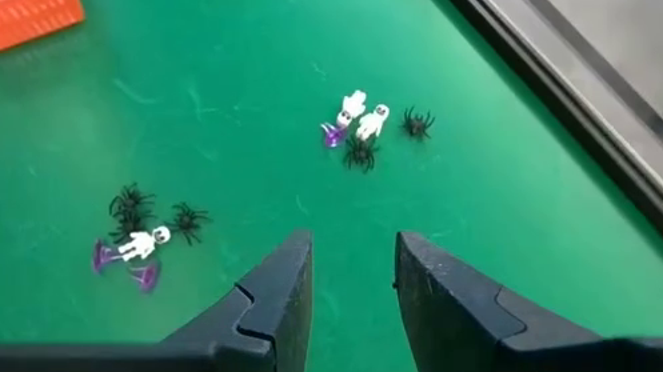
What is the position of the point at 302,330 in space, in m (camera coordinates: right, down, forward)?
(-0.006, 0.027, 0.083)

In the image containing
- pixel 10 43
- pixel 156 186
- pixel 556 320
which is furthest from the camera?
pixel 10 43

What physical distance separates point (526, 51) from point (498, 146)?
0.103 meters

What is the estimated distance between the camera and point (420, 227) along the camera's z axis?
0.339 meters

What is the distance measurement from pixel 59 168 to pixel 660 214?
0.478 m

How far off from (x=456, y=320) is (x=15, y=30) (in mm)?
424

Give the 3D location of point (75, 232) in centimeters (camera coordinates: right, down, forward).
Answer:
(-18.6, 3.4, 31.0)

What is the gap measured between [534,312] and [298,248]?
4.7cm

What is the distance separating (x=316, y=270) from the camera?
318mm

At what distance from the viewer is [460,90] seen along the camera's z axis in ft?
1.297

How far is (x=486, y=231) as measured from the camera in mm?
343

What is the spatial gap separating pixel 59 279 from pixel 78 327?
0.037 metres

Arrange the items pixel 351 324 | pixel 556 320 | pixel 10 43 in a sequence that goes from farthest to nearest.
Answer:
1. pixel 10 43
2. pixel 351 324
3. pixel 556 320

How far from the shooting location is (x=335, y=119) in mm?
370

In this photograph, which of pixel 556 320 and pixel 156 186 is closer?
pixel 556 320

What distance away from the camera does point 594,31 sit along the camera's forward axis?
1636 millimetres

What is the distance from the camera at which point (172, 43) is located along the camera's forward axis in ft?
1.262

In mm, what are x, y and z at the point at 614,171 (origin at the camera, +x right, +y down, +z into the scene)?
(239, -12, 370)

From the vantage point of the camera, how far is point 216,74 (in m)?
0.376

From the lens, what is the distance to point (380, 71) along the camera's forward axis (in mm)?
395

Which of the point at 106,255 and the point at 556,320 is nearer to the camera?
the point at 556,320

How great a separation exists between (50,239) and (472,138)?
341 millimetres

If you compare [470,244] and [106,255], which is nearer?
[106,255]
